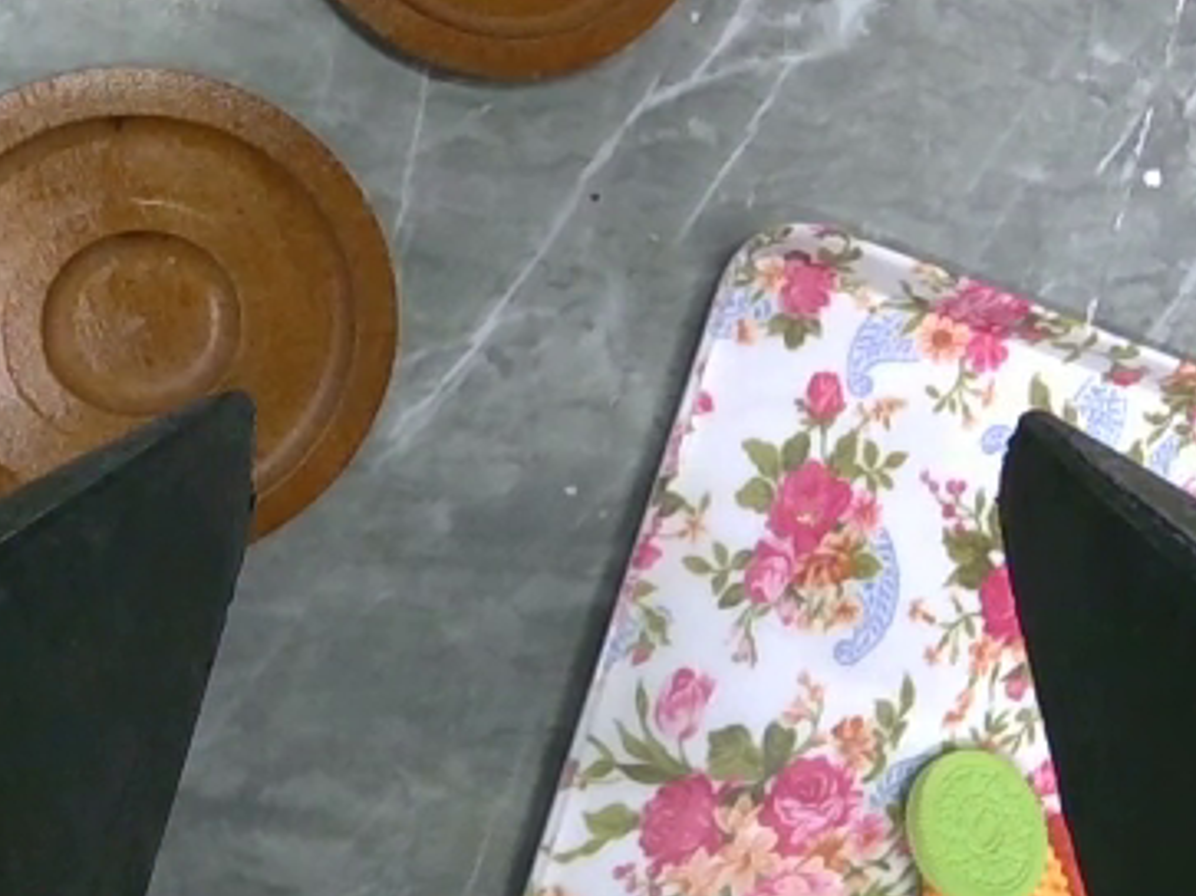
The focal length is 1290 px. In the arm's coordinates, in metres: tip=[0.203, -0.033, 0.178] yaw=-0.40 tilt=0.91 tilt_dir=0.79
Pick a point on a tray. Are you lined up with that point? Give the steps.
Tray: pixel (815, 630)
Where the gripper would land if it went straight down: (344, 310)
Error right in the image ≈ 0.132 m
Error up in the image ≈ -0.094 m
Image right, in the arm's axes = (cos(yaw), sin(yaw)) = (cos(-0.40), sin(-0.40)) = (0.921, -0.389)
Image up, in the arm's axes = (-sin(yaw), cos(yaw)) = (0.389, 0.921)
Move = error right × image right + error up × image up = 0.132 × (0.921, -0.389) + (-0.094) × (0.389, 0.921) = (0.085, -0.138) m
Goal = tip + move = (0.203, -0.033) + (0.085, -0.138) = (0.288, -0.171) m
Distance to move = √(0.085² + (-0.138)²) = 0.162 m
Lined up (within 0.02 m)? 0.162 ≥ 0.02, so no
